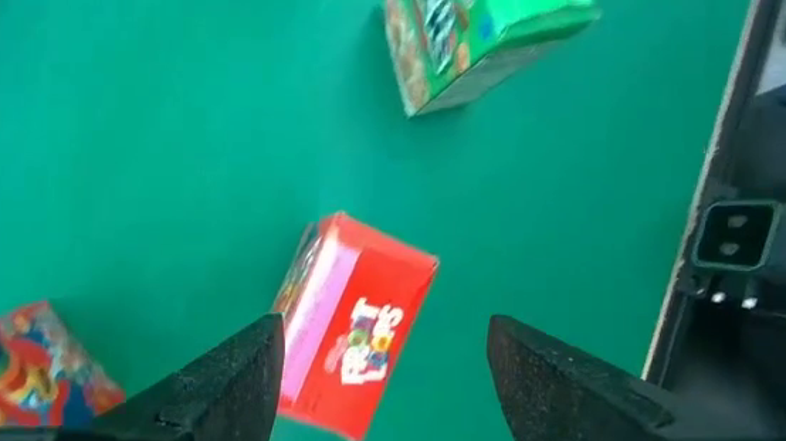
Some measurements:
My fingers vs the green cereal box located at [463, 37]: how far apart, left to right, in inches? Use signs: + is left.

-1.5

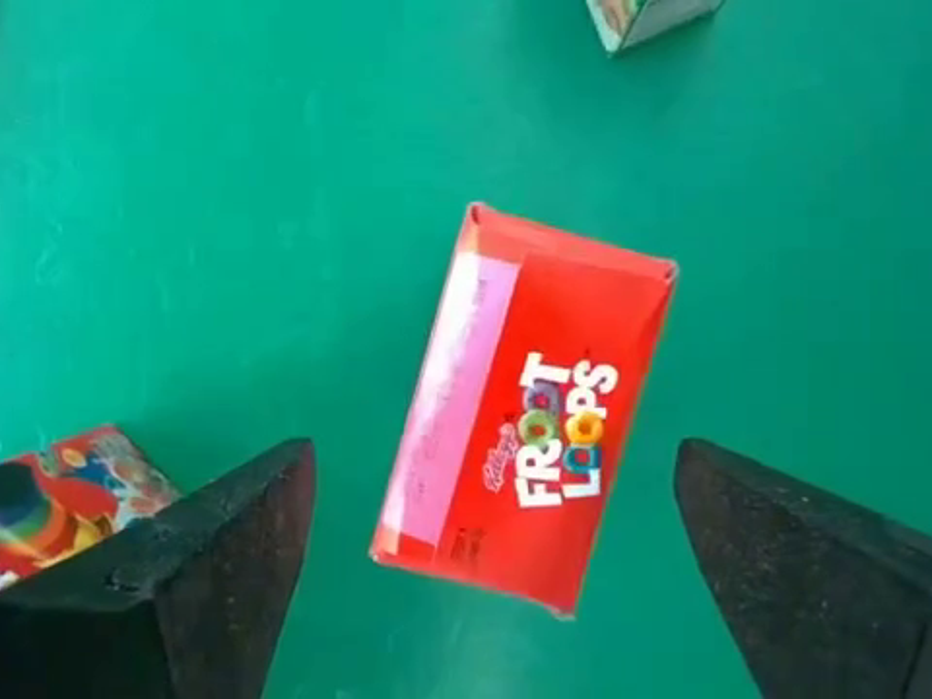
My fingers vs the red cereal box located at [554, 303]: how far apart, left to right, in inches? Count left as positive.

-0.4

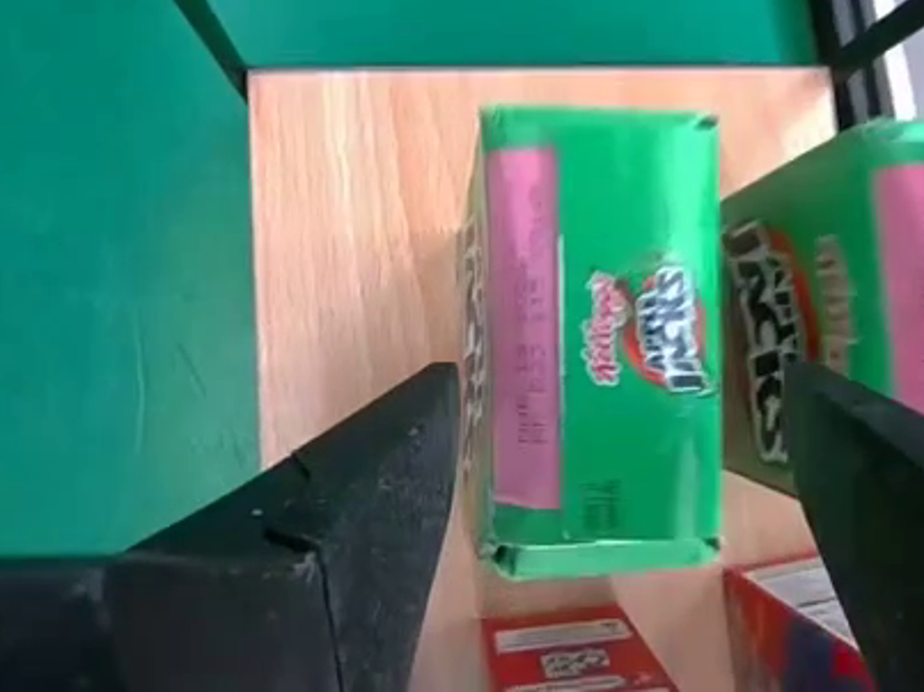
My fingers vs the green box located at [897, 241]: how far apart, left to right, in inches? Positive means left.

-1.8

